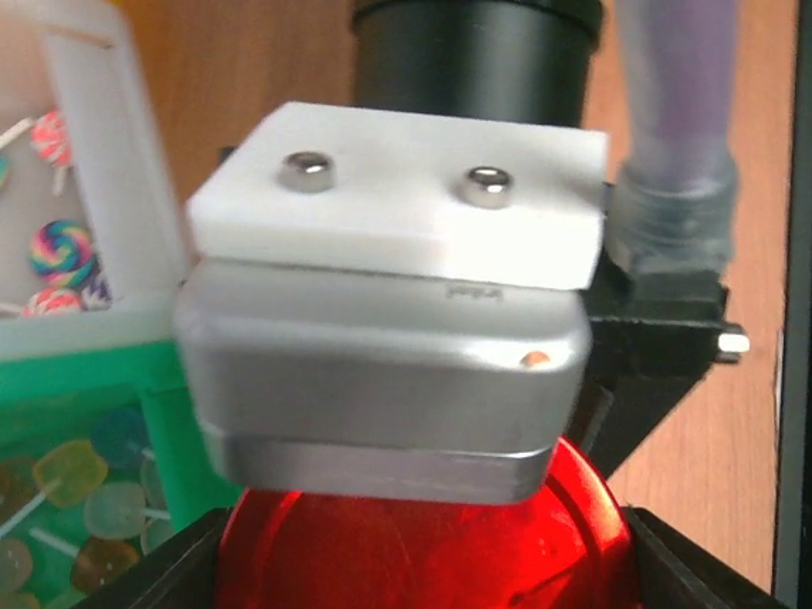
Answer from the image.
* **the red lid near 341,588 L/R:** left
